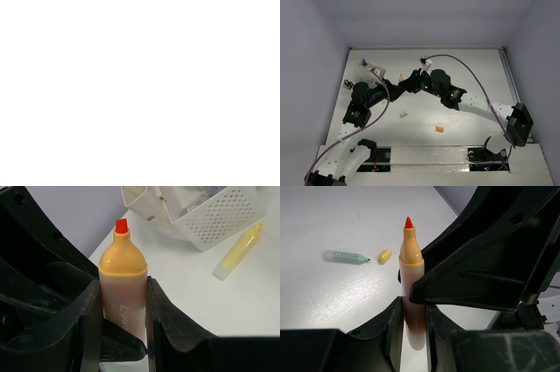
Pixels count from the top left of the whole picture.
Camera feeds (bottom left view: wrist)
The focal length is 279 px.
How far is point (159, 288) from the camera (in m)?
0.129
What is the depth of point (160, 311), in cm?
9.8
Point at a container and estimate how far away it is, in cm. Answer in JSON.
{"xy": [225, 217], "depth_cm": 41.2}
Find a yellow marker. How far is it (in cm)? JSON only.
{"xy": [237, 252], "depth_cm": 41.9}
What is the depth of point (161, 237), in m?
0.544
